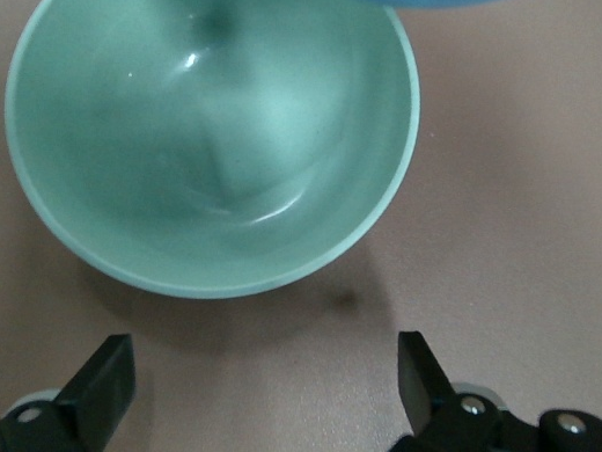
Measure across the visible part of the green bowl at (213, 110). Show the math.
Actual size ≈ 12.7 cm
Edge pixels: (25, 27), (382, 210)
Size in pixels = √((382 − 25)² + (210 − 27)²) = 401 px
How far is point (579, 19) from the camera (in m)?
0.226
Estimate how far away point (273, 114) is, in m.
0.193
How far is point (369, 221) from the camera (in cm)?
13.8
